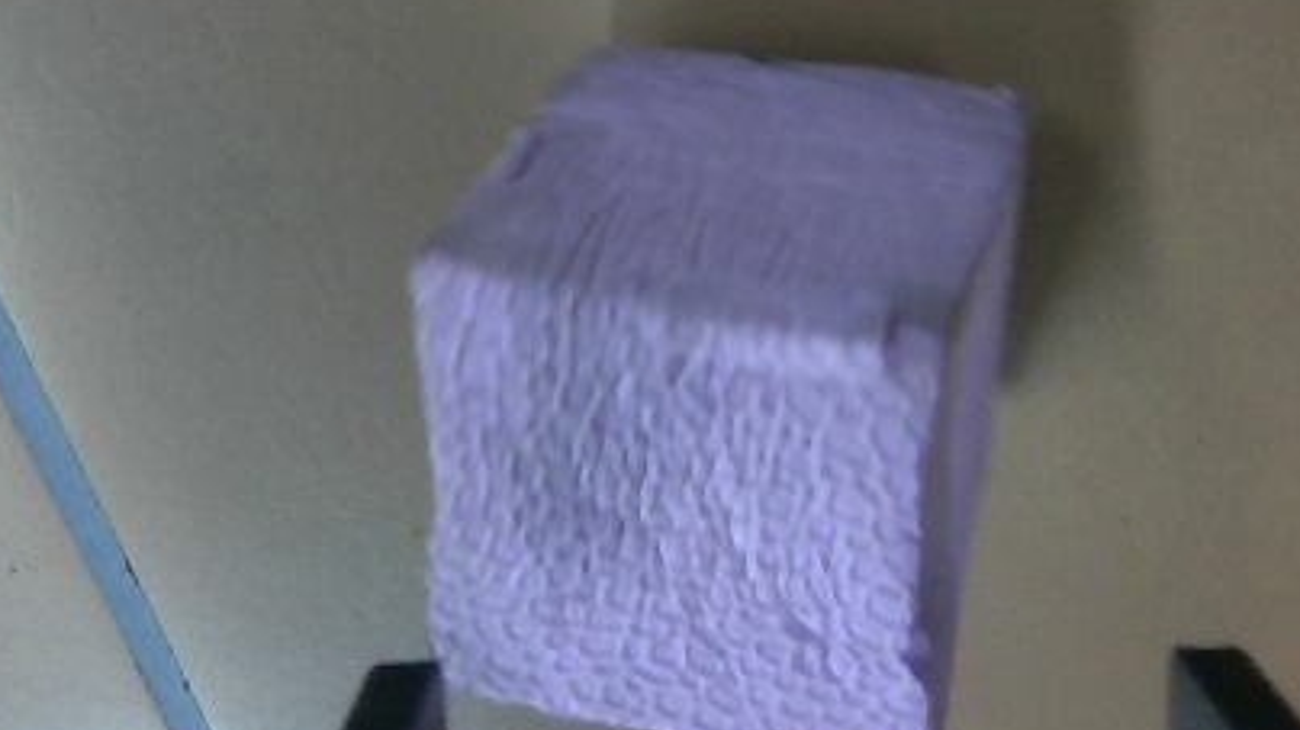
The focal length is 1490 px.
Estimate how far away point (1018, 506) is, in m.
0.224
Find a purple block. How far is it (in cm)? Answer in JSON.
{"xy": [715, 297], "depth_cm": 14.6}
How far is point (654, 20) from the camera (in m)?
0.202
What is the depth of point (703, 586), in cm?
15.5
